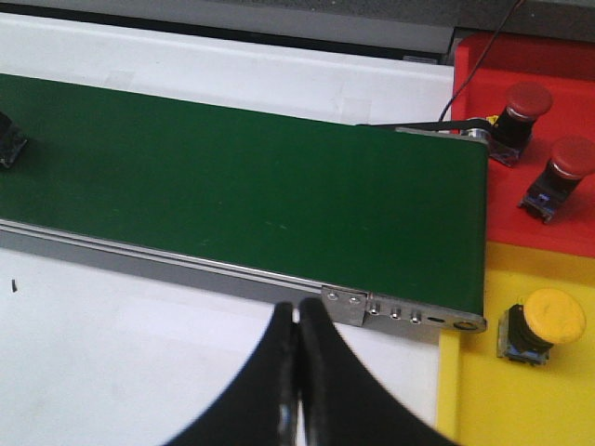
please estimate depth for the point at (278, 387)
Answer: 7.5 centimeters
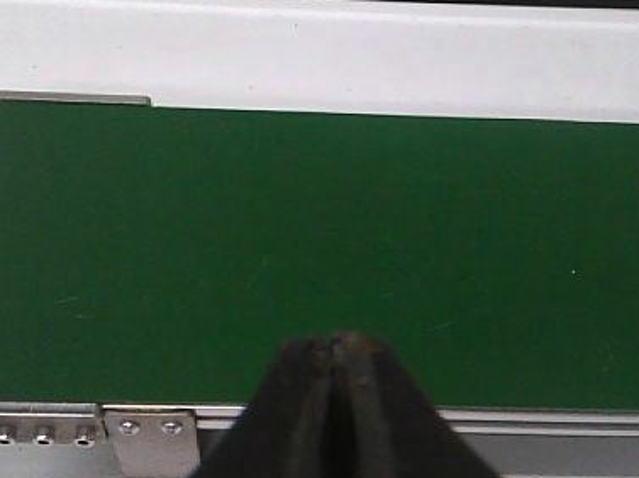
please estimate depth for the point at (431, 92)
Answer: 50.0 centimeters
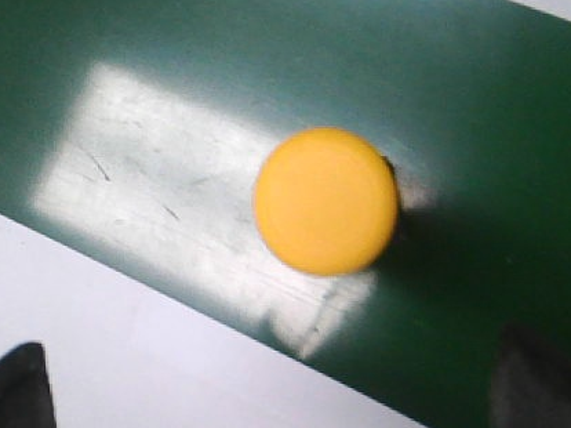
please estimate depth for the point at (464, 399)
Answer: 23.9 centimeters
